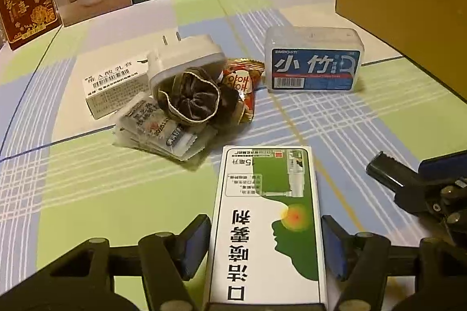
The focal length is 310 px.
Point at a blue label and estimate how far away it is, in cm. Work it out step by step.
Location: (304, 69)
Endpoints: (272, 69), (356, 70)
Span in the image = √((356 - 272)² + (70 - 69)²) = 84 px
True span ≈ 7.4 cm
Distance from the camera = focal length · true span / span in the image = 310 · 7.4 / 84 = 27.3 cm
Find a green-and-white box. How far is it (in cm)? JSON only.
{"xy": [265, 254], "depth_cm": 13.2}
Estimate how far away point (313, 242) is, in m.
0.135
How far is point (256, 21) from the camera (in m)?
0.384
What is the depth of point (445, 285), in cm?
6.1
